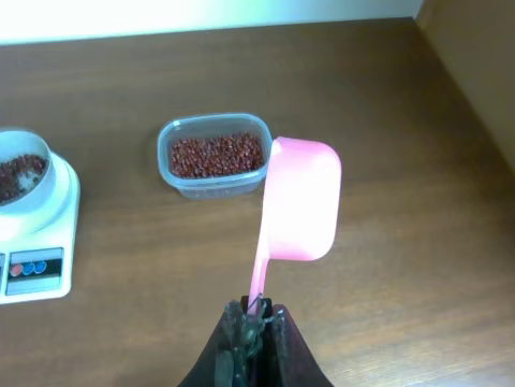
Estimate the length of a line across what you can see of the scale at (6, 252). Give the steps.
Physical span ≈ 22.4 cm
Edge pixels: (0, 303), (17, 131)
Span in pixels = √((17 − 0)² + (303 − 131)²) = 173 px
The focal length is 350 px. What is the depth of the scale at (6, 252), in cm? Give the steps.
Distance = focal length × physical span / span in pixels = 350 × 22.4 / 173 = 45.3 cm
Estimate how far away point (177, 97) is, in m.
0.635
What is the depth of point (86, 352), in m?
0.418
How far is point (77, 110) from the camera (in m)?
0.604
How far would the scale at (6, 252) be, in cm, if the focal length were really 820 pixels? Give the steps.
Distance = focal length × physical span / span in pixels = 820 × 22.4 / 173 = 106.2 cm
